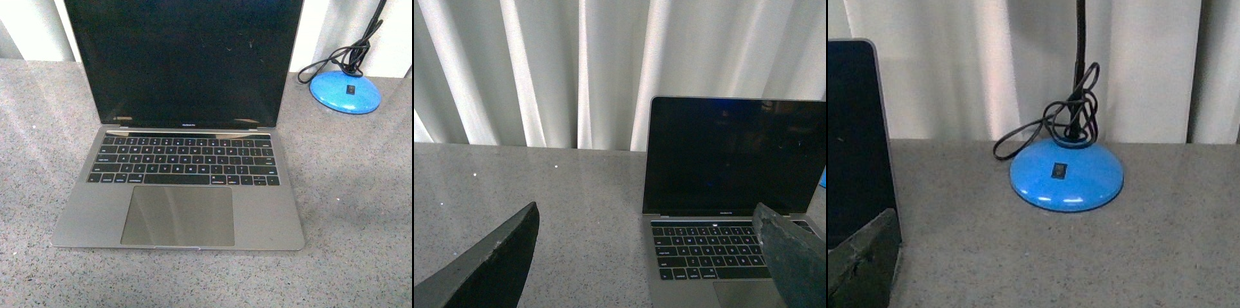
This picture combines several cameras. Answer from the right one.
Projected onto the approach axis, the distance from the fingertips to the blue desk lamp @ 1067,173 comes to 35 centimeters.
